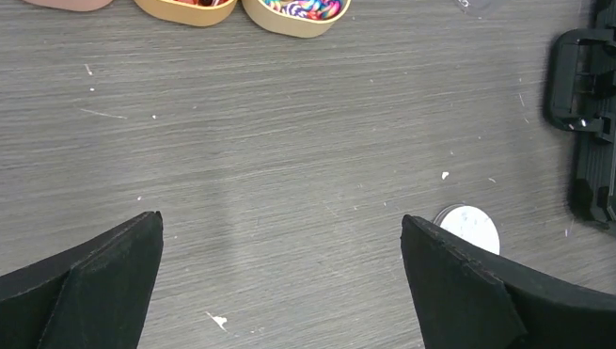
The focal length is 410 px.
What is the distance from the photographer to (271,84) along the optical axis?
39.6cm

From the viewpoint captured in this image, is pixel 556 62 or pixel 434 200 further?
pixel 556 62

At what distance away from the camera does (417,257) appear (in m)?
0.133

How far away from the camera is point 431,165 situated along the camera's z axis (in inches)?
17.71

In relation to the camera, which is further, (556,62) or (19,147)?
(556,62)

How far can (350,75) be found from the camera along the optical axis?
0.428 m

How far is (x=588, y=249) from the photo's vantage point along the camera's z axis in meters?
0.516

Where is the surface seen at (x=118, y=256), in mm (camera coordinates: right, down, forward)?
(-51, 22, 107)

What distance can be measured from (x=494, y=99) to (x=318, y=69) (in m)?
0.225

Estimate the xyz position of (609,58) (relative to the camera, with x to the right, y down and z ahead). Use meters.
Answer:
(0.371, -0.143, 0.514)

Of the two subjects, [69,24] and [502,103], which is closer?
[69,24]

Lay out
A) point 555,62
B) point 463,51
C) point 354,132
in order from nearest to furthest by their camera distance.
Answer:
point 354,132, point 463,51, point 555,62

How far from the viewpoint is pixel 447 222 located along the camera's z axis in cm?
43.4

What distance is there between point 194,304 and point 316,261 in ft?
0.389

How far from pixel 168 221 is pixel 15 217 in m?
0.117

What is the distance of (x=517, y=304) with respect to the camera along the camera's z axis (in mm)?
77

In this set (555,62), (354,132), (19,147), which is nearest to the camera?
(19,147)

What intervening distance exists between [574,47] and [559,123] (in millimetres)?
102

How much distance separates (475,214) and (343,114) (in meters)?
0.181

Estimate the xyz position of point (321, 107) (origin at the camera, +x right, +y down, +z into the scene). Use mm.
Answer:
(13, -67, 412)

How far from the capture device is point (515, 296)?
78 mm

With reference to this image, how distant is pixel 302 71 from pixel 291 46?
27 millimetres

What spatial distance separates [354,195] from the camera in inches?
16.24
